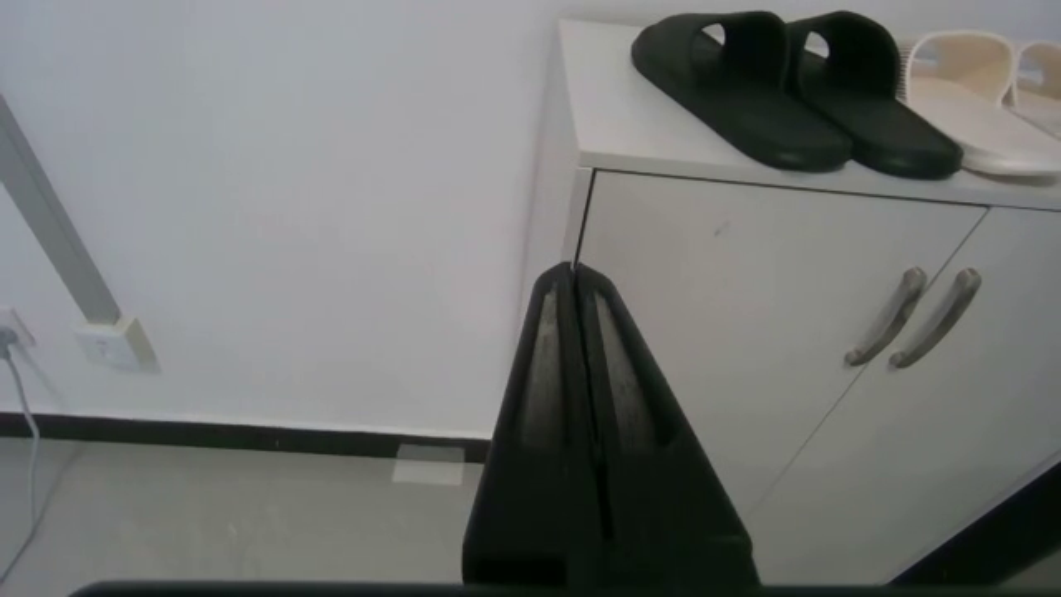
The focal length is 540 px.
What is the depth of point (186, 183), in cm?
55.3
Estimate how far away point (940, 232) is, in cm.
30.7
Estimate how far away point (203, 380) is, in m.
0.74
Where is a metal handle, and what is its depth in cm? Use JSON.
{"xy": [967, 281], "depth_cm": 32.4}
